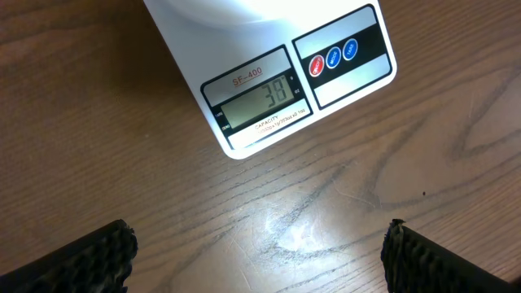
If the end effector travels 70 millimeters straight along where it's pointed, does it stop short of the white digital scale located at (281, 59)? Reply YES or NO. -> YES.
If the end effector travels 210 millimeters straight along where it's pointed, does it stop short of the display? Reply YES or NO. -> NO.
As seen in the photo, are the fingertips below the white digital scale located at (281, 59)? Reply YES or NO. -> YES.
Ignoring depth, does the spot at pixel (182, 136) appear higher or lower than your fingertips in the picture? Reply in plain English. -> The spot at pixel (182, 136) is higher in the picture.
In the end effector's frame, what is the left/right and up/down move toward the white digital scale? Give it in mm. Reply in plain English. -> It needs 14 millimeters right and 45 millimeters up.
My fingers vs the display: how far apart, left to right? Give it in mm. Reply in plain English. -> Around 7 millimeters right.
